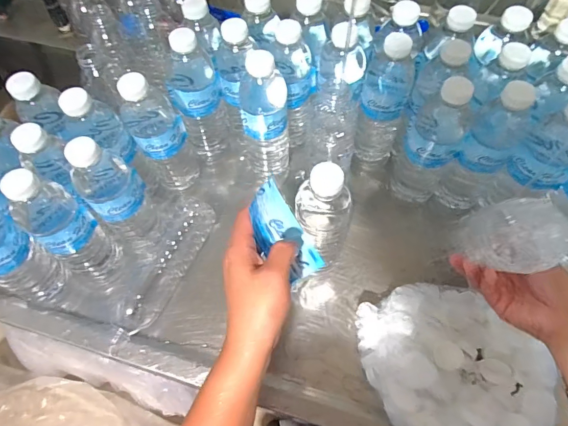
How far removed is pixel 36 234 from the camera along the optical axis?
1.345 ft

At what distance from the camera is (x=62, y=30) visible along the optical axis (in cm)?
81.3

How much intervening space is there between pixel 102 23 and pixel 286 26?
23.2cm

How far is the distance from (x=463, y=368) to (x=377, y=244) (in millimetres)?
187

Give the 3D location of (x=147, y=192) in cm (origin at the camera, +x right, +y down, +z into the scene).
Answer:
(-19.9, -2.9, 57.4)

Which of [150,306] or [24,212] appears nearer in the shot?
[24,212]

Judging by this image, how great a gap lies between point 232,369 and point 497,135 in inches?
15.18

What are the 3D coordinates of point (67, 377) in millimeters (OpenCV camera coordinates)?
(-549, 417, 997)

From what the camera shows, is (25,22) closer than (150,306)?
No

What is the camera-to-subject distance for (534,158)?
450mm

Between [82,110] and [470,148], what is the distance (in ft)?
1.441

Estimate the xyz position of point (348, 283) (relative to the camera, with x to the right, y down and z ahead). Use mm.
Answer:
(86, 94, 528)

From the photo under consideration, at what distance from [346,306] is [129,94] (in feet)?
1.189

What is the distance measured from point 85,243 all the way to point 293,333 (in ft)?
0.890

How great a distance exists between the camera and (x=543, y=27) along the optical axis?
20.22 inches

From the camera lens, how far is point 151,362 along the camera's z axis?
475mm

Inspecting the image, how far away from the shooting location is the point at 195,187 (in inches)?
23.92

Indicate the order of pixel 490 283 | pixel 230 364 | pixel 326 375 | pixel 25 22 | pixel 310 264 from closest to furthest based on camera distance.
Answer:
1. pixel 230 364
2. pixel 310 264
3. pixel 490 283
4. pixel 326 375
5. pixel 25 22

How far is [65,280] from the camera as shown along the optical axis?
1.729 feet

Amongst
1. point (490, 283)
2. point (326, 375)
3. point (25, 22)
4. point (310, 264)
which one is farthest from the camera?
point (25, 22)

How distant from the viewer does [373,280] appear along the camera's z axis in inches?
20.94

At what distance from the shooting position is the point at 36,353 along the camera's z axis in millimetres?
905
